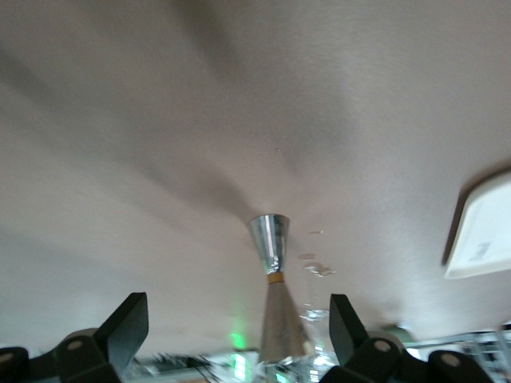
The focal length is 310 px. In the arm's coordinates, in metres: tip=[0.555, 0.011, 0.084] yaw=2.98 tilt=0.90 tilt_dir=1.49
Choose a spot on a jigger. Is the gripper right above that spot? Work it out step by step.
Jigger: at (271, 264)
Where the gripper would land: (228, 173)
Gap right in the image: about 0.027 m
Gap up in the image: about -0.087 m
Image right, in the arm's axes = (cos(yaw), sin(yaw)) = (cos(2.98), sin(2.98)) = (-0.987, 0.161)
Image up, in the arm's axes = (-sin(yaw), cos(yaw)) = (-0.161, -0.987)
Move = gap right * image right + gap up * image up = 0.027 * (-0.987, 0.161) + (-0.087) * (-0.161, -0.987) = (-0.013, 0.090) m
Target = tip + move = (0.555, 0.011) + (-0.013, 0.090) = (0.542, 0.101) m
Length of the move = sqrt((-0.013)^2 + 0.090^2) = 0.091 m
Lined up (within 0.02 m)? 0.091 >= 0.02, so no
